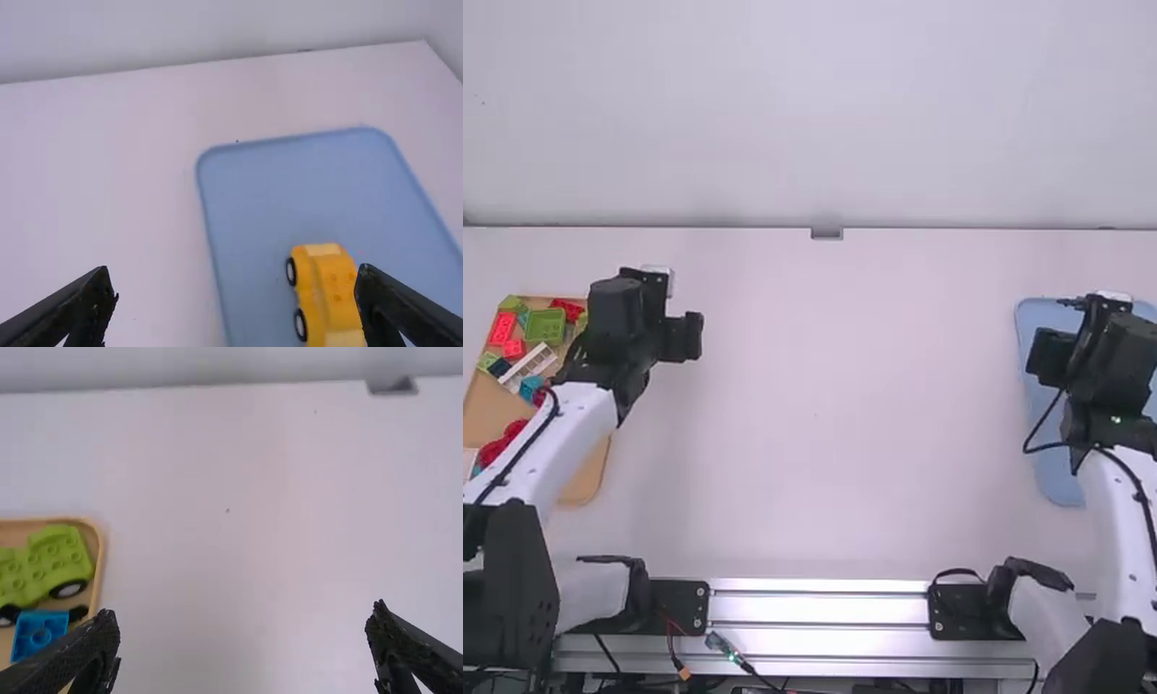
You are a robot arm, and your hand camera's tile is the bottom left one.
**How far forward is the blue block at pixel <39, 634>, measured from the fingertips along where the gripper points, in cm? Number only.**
9

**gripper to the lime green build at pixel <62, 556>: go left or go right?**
left

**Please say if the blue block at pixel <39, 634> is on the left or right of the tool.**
left

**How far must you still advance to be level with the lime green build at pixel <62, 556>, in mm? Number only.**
134

